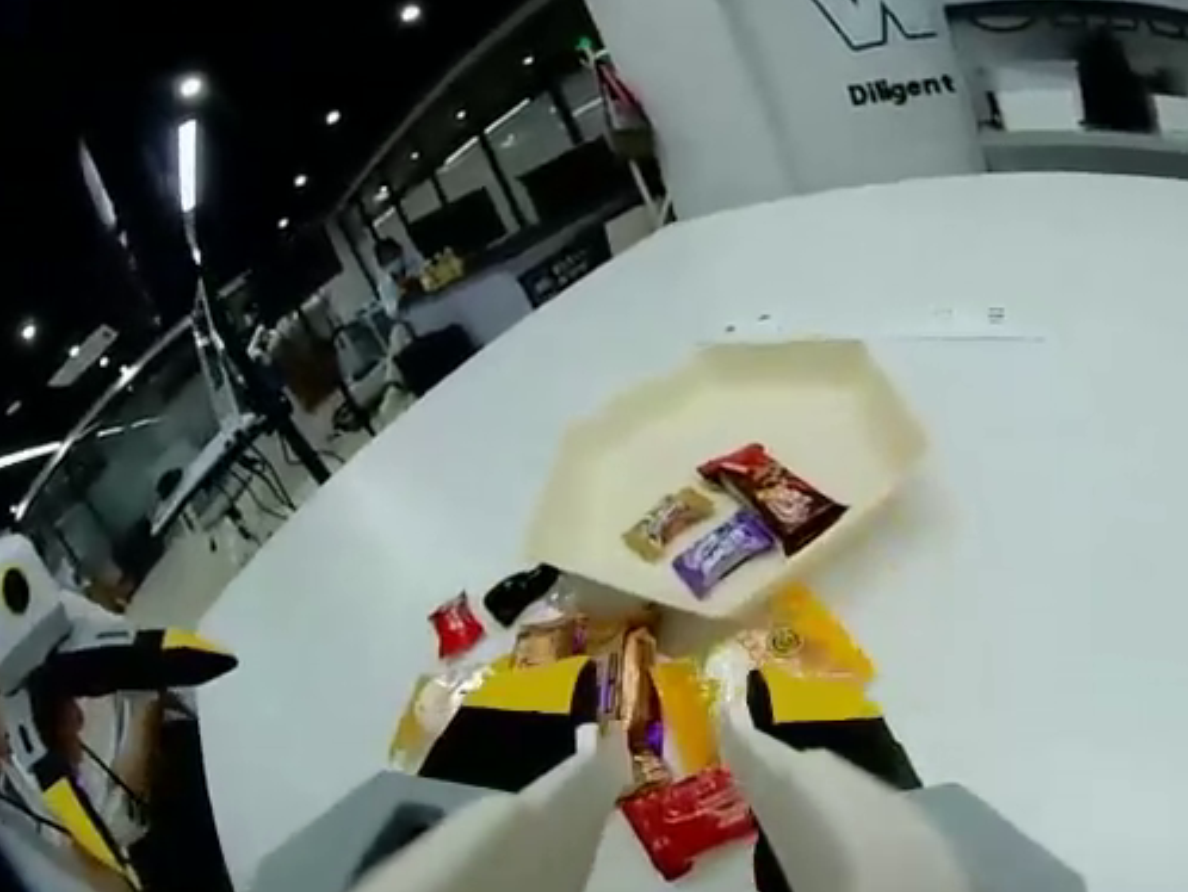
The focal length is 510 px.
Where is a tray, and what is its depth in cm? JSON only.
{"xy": [817, 401], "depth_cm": 29.6}
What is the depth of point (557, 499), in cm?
28.0
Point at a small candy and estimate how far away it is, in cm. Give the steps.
Pixel: (685, 509)
Edge pixels: (632, 550), (703, 493)
Apparent size = √((703 − 632)² + (550 − 493)²) = 91 px
Physical size ≈ 4.6 cm
Depth = focal length × physical size / apparent size = 510 × 4.6 / 91 = 25.8 cm
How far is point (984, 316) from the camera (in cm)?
31.5
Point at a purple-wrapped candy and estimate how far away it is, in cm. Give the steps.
Pixel: (738, 540)
Edge pixels: (683, 581), (762, 524)
Apparent size = √((762 − 683)² + (581 − 524)²) = 97 px
Physical size ≈ 4.4 cm
Depth = focal length × physical size / apparent size = 510 × 4.4 / 97 = 23.1 cm
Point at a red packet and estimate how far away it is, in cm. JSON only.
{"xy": [695, 814], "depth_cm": 12.6}
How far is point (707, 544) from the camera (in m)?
0.22
